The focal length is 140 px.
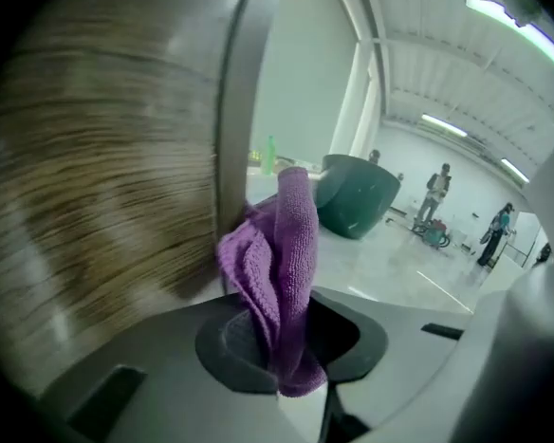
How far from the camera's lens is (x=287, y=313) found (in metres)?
0.074

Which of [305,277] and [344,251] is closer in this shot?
[305,277]

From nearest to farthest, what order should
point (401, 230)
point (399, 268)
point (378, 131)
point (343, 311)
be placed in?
point (343, 311) < point (399, 268) < point (401, 230) < point (378, 131)

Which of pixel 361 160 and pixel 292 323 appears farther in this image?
pixel 361 160

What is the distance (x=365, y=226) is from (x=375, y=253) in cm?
30.4

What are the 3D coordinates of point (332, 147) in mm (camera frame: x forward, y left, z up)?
(1762, -766, 1027)

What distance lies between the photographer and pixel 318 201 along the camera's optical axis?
1.467 m

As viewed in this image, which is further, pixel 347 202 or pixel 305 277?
pixel 347 202

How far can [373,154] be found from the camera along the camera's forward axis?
225.2cm

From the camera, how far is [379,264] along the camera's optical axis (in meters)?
1.103

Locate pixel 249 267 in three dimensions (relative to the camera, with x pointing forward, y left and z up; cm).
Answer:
(7.4, 1.5, -2.4)

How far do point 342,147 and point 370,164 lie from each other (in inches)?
46.76

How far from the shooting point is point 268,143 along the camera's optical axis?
77.7cm

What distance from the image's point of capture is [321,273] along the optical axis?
2.870 feet

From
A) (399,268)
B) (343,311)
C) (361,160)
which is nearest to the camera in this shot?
(343,311)

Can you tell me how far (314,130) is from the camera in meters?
1.186

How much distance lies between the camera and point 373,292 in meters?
0.792

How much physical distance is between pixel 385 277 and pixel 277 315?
1.304m

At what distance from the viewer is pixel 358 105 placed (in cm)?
148.2

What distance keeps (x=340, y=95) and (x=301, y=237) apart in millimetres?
2029

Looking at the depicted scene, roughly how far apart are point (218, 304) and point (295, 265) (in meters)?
0.050

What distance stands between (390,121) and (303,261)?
5.041 meters

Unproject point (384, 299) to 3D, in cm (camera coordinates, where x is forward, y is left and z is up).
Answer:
(75.2, -71.0, -52.9)
